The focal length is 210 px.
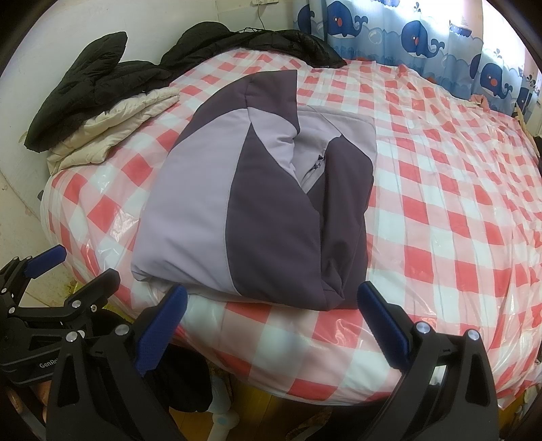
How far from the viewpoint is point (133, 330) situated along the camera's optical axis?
0.205 feet

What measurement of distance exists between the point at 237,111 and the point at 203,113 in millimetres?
78

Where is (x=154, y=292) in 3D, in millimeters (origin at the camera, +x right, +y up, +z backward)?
(-167, -96, -251)

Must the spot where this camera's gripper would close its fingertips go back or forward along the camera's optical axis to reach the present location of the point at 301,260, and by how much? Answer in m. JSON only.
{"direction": "forward", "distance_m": 0.037}

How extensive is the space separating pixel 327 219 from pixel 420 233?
0.761 feet

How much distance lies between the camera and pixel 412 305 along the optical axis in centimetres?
22.8

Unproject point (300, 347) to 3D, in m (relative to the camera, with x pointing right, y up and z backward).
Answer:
(0.034, -0.142, -0.211)

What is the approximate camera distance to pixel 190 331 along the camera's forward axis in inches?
9.43

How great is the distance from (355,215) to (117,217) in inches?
14.99

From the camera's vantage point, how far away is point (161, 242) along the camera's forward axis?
18.6 centimetres

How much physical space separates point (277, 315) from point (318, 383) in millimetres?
105

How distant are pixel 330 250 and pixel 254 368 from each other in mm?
172

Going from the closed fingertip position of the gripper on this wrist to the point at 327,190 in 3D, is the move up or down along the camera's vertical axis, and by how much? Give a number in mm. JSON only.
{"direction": "up", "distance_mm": 73}

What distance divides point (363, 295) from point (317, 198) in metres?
0.133

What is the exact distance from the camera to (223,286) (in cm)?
17.7

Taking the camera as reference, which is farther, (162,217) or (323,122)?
(323,122)

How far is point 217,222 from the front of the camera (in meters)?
0.178

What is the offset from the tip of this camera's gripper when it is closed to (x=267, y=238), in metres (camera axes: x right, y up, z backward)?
(-0.004, 0.025, -0.039)

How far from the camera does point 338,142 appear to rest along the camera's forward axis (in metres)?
0.253

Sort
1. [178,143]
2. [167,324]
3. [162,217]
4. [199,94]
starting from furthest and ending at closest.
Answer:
1. [199,94]
2. [178,143]
3. [162,217]
4. [167,324]

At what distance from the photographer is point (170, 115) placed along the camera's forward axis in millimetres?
460

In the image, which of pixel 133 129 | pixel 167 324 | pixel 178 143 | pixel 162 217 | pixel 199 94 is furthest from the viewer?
pixel 199 94

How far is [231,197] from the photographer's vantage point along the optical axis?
18.5 cm

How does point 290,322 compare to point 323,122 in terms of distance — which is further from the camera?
point 323,122

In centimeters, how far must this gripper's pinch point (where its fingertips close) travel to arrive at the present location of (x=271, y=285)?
3.3

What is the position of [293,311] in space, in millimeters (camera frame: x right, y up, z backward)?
(26, -104, -236)
